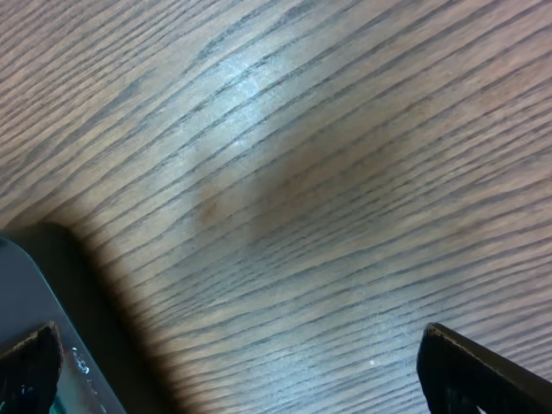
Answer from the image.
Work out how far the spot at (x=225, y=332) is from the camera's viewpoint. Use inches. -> 8.0 in
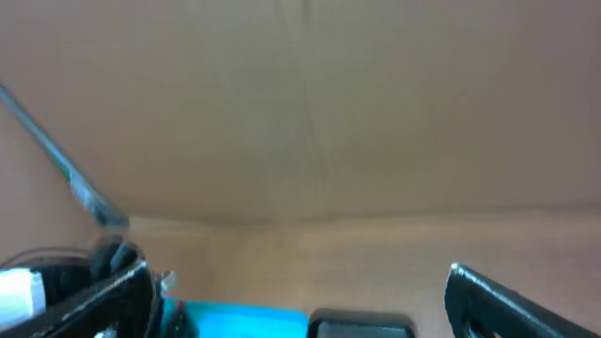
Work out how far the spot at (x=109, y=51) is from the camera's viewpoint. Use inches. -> 24.5 in
